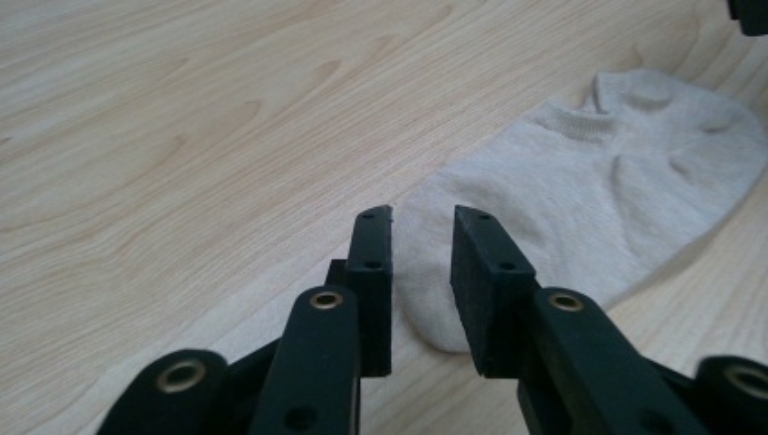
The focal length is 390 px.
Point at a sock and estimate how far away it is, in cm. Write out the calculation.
Location: (605, 180)
Opposite edges: (520, 120), (629, 291)
Size in pixels = √((629 − 520)² + (291 − 120)²) = 203 px
Actual size ≈ 8.9 cm
Depth = focal length × actual size / size in pixels = 390 × 8.9 / 203 = 17.1 cm
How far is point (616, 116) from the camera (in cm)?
18.1
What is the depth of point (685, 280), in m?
0.142
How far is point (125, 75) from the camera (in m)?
0.227
